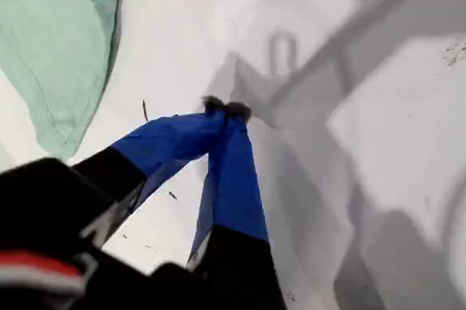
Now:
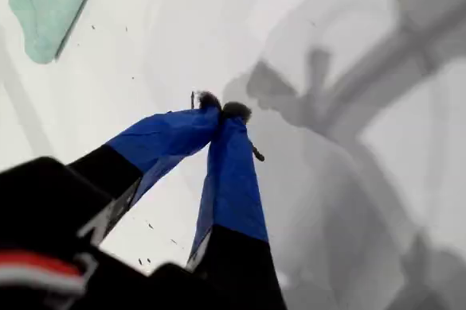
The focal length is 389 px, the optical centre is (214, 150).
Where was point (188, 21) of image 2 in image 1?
[135, 31]
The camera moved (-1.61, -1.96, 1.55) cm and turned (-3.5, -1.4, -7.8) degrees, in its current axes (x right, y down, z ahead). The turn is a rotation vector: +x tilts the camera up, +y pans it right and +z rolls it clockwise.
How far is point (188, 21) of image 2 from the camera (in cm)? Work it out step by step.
In image 1: (135, 31)
Lens distortion: small
Without the rotation = (135, 31) rotated by (3.5, 1.4, 7.8) degrees = (162, -4)
Disparity in x = 162 - 188 = -26 px
Pixels from centre = 162 - 214 = -52 px
Depth = (focal length * move right - pixels from centre * move ahead) / disparity = (389 * (-1.61) - (-52) * 1.55) / (-26) = (-626.29 - (-80.6)) / (-26) = -545.69 / (-26) = 21.0 cm
